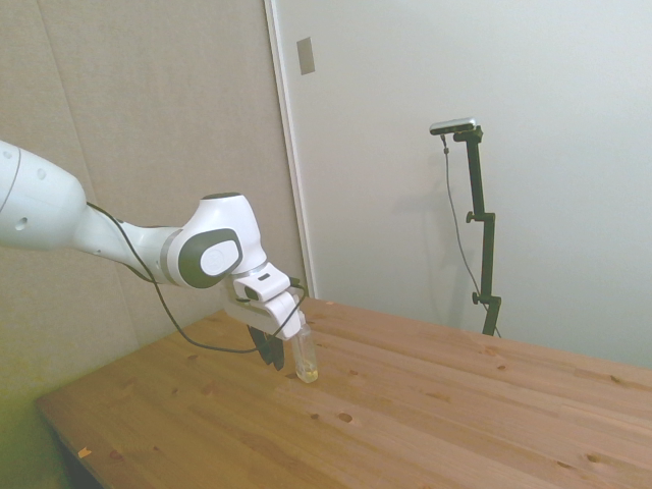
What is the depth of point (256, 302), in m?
0.678
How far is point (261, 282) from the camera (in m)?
0.669
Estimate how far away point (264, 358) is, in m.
0.791
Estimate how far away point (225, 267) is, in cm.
61.7
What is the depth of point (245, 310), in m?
0.745
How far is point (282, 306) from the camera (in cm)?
66.6
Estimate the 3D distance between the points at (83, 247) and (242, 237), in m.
0.227
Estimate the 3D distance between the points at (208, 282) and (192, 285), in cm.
2.4
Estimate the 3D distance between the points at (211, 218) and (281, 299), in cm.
17.4
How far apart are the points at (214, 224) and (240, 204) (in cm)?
6.0
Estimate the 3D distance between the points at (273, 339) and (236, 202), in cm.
25.9
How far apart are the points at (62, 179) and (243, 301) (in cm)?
34.7
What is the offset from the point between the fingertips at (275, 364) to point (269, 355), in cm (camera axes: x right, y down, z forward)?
-1.3, -1.5, 1.1
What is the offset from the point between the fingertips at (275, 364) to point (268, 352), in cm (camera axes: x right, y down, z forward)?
-1.5, -2.0, 0.8
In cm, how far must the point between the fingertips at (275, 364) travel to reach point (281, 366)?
2.7
